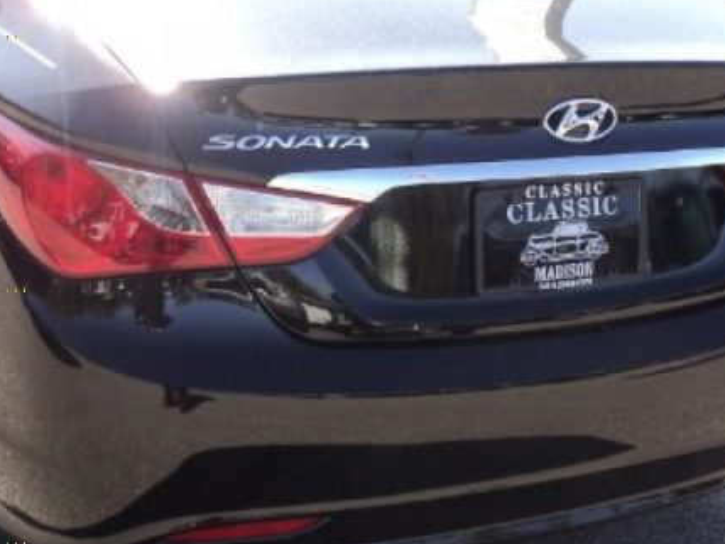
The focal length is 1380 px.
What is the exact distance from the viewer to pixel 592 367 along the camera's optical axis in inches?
96.8

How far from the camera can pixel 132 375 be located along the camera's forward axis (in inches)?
87.8

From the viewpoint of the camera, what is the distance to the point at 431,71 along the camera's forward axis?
237 cm

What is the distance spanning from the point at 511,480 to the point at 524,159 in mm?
566

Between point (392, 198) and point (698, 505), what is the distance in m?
1.56

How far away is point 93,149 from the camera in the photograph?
2224mm

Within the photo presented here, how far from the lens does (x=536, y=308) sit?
244cm

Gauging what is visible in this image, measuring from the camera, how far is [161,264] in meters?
2.23

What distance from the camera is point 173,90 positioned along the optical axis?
7.35 feet

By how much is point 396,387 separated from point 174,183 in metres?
0.50

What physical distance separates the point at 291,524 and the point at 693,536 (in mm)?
1331

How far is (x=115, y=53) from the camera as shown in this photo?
235cm

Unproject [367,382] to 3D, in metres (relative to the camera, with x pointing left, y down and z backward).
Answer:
(-0.01, 0.18, -2.30)

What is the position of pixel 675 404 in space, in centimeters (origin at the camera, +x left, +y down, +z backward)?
(-58, 24, -257)

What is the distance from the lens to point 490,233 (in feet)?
7.86

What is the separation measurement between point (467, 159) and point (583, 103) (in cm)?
26

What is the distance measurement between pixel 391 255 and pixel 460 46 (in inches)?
16.9

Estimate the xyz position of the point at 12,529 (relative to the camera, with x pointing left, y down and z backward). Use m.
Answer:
(0.63, 0.46, -2.51)
